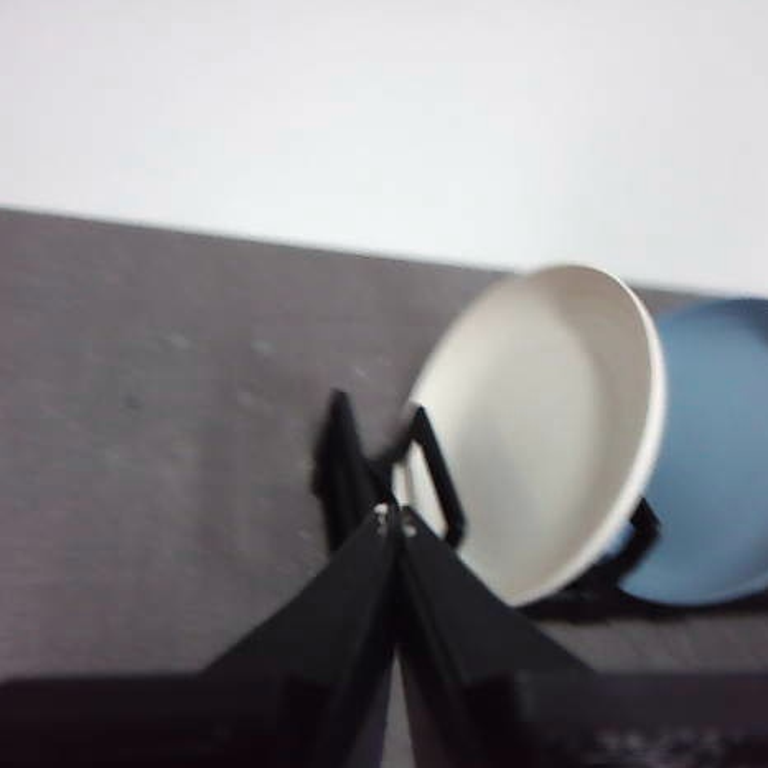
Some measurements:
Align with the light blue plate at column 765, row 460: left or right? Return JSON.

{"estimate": "right"}

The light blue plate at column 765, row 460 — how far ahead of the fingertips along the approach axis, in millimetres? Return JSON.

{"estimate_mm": 290}

